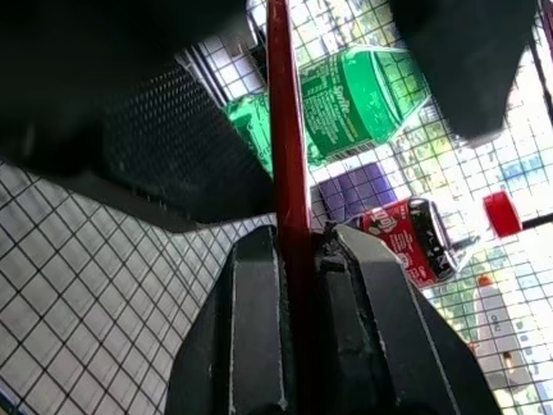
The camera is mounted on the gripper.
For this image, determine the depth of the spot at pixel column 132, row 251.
22.7 cm.
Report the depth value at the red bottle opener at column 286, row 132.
9.2 cm.
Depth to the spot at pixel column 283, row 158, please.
9.1 cm.
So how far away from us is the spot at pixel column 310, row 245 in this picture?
8.7 cm.
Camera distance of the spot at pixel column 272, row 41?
10.7 cm.
